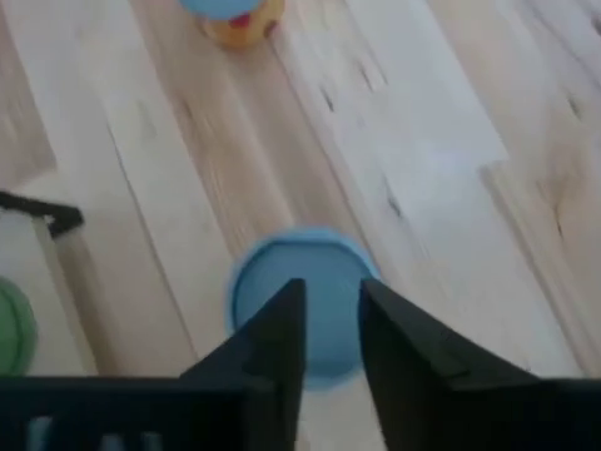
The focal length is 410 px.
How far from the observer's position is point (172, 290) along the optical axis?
0.255 m

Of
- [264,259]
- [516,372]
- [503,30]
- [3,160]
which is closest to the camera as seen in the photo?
[516,372]

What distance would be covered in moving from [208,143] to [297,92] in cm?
6.6

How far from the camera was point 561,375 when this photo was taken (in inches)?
8.73

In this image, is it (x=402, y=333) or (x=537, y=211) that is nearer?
(x=402, y=333)

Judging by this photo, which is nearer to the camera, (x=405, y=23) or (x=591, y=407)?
(x=591, y=407)

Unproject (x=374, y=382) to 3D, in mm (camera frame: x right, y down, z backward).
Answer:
(17, 36, -93)

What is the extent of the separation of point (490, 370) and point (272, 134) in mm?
217

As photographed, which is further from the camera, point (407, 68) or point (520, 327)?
point (407, 68)

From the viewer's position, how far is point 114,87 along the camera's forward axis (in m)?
0.275

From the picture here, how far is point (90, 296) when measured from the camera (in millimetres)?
261

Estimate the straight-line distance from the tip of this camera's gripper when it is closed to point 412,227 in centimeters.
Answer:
14.4

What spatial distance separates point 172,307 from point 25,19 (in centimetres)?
23.6

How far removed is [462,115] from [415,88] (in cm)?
3.3

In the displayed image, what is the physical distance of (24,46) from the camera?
0.944 ft

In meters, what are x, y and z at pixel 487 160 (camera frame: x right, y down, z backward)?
(0.110, -0.038, -0.239)

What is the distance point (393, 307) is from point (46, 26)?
0.327 metres

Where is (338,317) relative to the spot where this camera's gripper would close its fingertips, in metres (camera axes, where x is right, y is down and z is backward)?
(0.006, 0.017, -0.051)

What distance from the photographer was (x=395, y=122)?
0.816 ft

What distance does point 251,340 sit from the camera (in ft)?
0.232

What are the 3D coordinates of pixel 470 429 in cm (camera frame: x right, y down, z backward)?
(2.3, 2.7, -5.4)

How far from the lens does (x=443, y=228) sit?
0.238 meters

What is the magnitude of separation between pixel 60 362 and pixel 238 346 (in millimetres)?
192

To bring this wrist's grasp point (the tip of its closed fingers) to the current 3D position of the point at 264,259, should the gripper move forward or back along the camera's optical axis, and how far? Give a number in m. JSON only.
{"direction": "forward", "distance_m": 0.057}

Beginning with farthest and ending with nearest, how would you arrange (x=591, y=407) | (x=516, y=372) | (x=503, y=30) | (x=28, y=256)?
(x=503, y=30)
(x=28, y=256)
(x=516, y=372)
(x=591, y=407)

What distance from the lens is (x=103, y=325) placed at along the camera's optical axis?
258 mm

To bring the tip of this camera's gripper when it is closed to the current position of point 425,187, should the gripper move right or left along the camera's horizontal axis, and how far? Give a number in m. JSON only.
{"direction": "right", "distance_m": 0.064}
